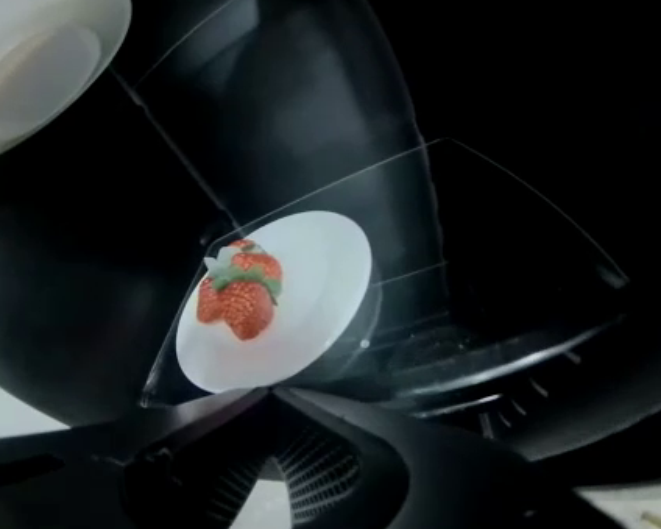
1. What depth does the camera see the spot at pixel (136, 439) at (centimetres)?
3.9 cm
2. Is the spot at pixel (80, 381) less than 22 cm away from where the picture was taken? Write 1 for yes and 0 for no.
1
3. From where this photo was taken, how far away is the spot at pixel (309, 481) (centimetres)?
7.4 cm
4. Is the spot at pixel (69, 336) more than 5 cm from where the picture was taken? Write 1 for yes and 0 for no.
1
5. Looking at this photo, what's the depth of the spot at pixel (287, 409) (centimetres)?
8.8 cm
